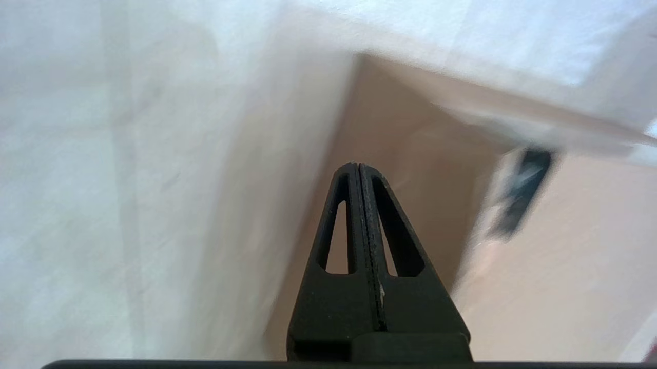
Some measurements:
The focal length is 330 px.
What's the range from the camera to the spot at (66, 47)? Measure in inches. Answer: Roughly 6.0 inches from the viewpoint.
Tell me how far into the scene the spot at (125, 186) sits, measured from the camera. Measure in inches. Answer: 8.0 inches from the camera.
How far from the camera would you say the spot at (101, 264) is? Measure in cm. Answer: Roughly 23.3 centimetres.
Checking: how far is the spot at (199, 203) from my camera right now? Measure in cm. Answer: Roughly 22.9 centimetres from the viewpoint.
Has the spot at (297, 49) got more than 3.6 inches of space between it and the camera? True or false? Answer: true
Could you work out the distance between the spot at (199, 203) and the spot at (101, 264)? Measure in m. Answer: Best guess: 0.083 metres.
